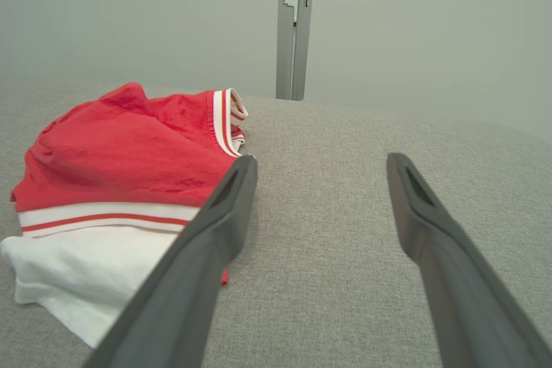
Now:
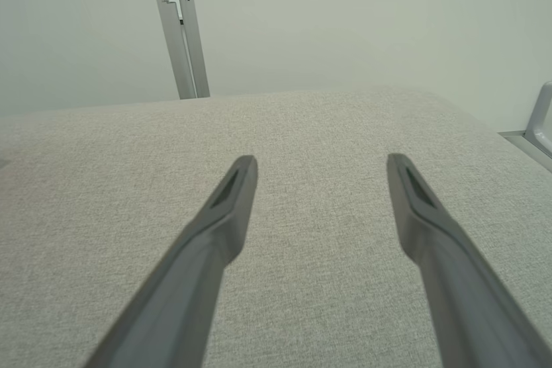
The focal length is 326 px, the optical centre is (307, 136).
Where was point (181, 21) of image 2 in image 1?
[295, 24]
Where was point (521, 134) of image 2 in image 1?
out of view
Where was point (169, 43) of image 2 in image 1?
[279, 43]
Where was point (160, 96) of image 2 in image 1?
[258, 91]
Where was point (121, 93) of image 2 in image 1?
[224, 82]
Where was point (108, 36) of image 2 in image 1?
[227, 28]
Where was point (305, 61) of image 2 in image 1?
[403, 83]
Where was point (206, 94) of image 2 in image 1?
[301, 98]
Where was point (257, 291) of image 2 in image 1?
[373, 316]
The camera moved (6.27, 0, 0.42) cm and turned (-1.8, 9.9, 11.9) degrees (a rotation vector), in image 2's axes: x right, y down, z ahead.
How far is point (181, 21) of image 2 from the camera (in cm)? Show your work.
In image 1: (295, 24)
Lens distortion: small
Corrected for the turn = (295, 24) rotated by (1.8, -9.9, -11.9) degrees = (212, 20)
Disparity in x = 212 − 181 = 31 px
Pixels from centre = 212 − 307 = -95 px
Depth = (focal length × move right − pixels from centre × move ahead) / disparity = (326 × 6.27 − (-95) × 0.42) / 31 = (2044.02 − (-39.9)) / 31 = 2083.92 / 31 = 67.2 cm
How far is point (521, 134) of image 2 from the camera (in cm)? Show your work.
In image 1: out of view, so can't triangulate
Depth ≈ 103.6 cm
